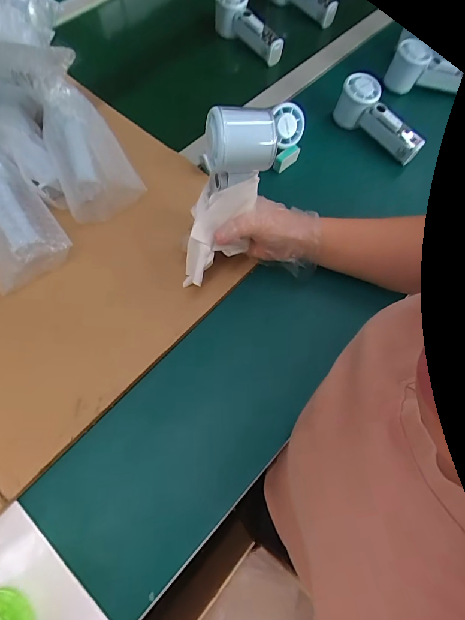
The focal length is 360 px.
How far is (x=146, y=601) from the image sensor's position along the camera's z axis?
0.344 metres

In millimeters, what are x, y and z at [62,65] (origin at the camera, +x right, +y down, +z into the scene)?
(-227, -325, 480)

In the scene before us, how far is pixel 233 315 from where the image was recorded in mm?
463

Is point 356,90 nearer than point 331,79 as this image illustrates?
Yes

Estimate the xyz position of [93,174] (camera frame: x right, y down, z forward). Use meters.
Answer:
(-0.175, -0.171, 0.456)

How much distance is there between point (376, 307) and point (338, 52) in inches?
21.13

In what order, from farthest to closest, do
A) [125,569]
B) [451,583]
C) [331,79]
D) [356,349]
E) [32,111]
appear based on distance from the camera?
[331,79], [32,111], [125,569], [356,349], [451,583]

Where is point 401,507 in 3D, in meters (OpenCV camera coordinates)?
(0.098, 0.115, 0.209)

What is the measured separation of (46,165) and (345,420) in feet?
1.511

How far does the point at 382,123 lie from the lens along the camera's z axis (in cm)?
56.7

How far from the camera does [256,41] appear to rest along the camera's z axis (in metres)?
0.699

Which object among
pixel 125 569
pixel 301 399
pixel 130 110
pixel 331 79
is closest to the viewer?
pixel 125 569

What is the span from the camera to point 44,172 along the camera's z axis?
18.04 inches

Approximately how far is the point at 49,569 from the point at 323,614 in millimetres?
269

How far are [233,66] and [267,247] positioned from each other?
0.558 m

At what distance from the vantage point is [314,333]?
1.521 ft

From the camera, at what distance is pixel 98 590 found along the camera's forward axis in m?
0.345

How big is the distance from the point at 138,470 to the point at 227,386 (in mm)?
134

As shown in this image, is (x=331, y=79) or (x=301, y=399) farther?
(x=331, y=79)

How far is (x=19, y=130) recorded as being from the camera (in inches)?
19.09

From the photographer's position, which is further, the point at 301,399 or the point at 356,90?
the point at 356,90

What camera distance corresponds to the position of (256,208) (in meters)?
0.408

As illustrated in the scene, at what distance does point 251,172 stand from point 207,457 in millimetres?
308
